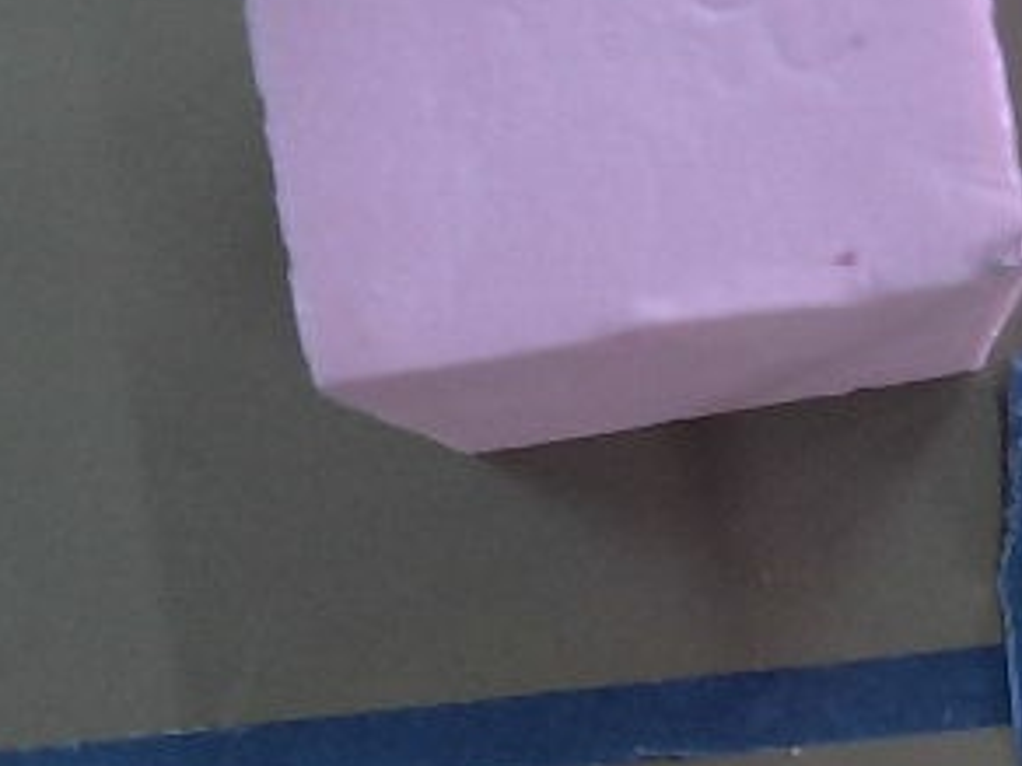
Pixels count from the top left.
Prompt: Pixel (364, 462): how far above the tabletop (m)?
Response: 0.00 m

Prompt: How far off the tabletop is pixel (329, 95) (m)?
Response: 0.06 m

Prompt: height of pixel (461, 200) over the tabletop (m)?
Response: 0.06 m

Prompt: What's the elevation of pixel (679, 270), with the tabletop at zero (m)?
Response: 0.06 m

